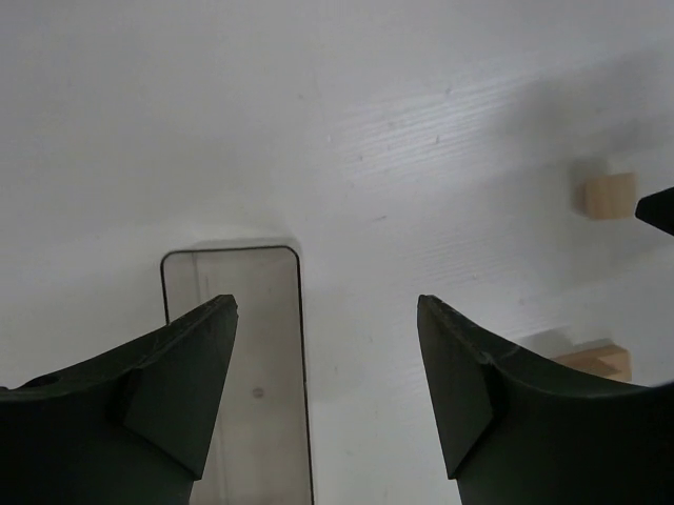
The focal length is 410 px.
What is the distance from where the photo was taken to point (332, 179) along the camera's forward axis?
0.286 metres

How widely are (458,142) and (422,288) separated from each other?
0.107 meters

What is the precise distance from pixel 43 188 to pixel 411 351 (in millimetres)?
281

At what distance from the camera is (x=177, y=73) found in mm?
271

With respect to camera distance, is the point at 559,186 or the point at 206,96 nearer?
the point at 206,96

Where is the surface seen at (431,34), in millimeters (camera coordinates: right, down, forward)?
(62, -152, 277)

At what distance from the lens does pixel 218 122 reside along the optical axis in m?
0.277

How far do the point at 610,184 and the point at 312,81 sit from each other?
8.61 inches

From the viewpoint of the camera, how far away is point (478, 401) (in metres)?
0.083

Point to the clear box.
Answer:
[237, 358]

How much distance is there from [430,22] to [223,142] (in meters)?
0.161

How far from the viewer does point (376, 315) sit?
301 millimetres

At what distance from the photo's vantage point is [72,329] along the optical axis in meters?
0.290

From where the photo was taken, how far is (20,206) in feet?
0.910

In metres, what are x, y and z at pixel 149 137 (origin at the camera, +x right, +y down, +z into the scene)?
(-0.129, -0.082, 0.276)

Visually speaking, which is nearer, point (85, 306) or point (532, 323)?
point (85, 306)

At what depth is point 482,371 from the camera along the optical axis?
8.0 centimetres
